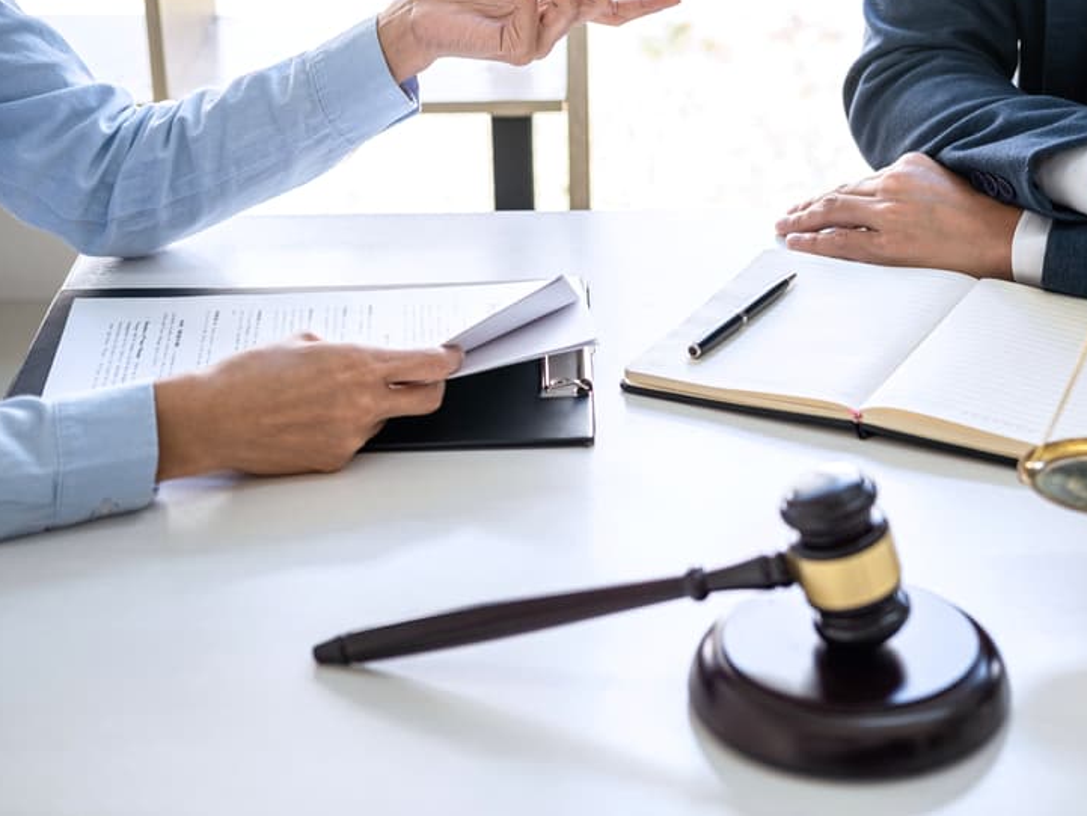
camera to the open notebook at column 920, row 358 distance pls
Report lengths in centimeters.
114.9 centimeters, roughly.
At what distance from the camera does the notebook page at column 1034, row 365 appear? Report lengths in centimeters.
Roughly 114.9 centimeters from the viewpoint.
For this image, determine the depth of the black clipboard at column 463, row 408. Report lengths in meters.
Maybe 1.136 meters.
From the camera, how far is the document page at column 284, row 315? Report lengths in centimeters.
Around 121.4 centimeters.
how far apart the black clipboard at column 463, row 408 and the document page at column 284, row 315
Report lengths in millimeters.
133 millimeters or so.
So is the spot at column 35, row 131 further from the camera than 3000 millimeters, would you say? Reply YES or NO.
NO
